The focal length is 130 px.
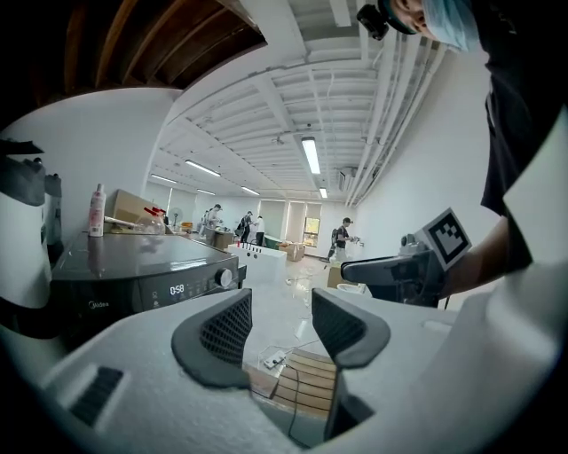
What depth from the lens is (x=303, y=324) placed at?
61.53 inches

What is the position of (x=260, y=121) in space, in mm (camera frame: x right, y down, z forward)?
(-399, -1705, 1900)

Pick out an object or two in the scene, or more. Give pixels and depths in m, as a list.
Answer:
- dial (225, 277): 0.455 m

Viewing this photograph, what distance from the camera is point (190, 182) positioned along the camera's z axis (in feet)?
16.50

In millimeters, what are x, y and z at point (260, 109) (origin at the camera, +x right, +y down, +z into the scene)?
(-354, -1696, 1608)

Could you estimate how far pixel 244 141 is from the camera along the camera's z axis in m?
2.52

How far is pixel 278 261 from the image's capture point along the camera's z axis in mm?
2916

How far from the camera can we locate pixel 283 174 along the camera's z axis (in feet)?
13.45

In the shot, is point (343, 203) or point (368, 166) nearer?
point (368, 166)

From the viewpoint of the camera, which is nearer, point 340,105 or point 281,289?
point 340,105

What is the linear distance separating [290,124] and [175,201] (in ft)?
18.66

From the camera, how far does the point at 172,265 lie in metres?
0.31

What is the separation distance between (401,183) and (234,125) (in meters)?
2.85

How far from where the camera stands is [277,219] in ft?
17.39

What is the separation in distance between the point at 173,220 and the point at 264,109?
586.1 centimetres

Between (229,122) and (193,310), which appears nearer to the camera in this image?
(193,310)

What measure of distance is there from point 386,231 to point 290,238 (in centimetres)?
359.4

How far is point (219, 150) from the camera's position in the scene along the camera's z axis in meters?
2.72
